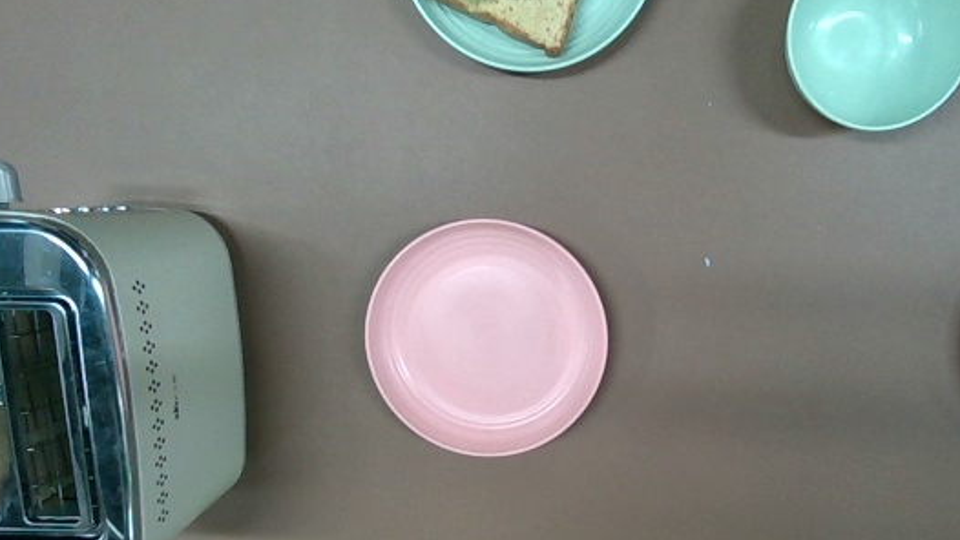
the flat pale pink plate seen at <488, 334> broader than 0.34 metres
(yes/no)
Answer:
No
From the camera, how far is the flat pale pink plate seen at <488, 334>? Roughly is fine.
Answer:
It's roughly 60 centimetres from the lens.
